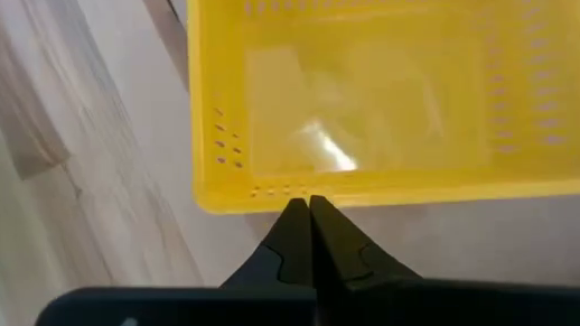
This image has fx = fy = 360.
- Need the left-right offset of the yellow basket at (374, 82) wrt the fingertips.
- 5.7 cm right
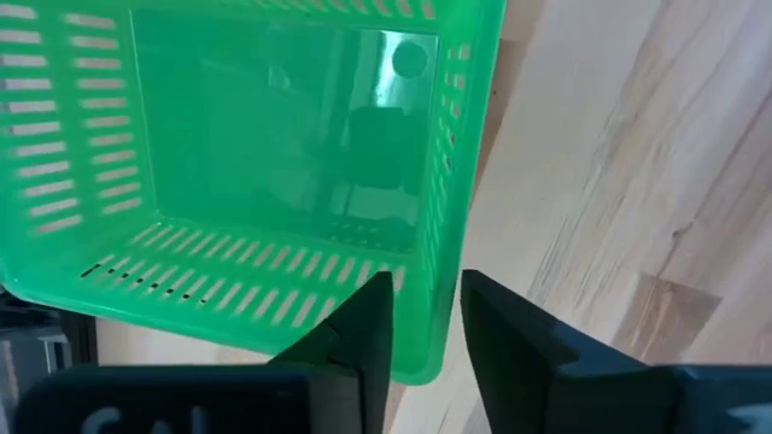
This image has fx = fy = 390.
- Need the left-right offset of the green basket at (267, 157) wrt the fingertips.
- 7.1 cm left
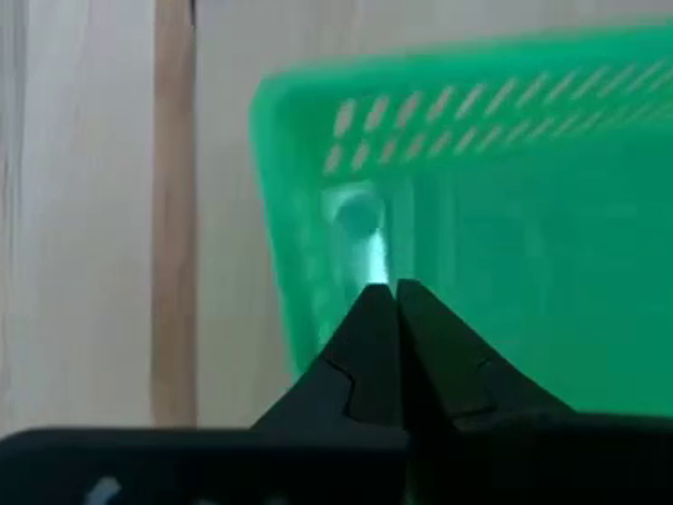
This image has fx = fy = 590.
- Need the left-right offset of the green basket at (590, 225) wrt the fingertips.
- 6.6 cm right
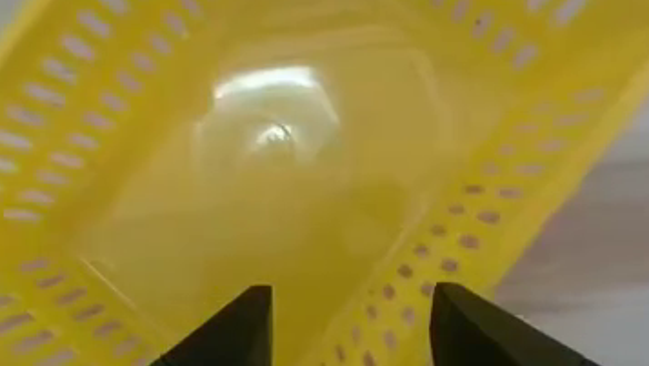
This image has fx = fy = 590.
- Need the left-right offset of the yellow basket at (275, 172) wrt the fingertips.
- 1.8 cm left
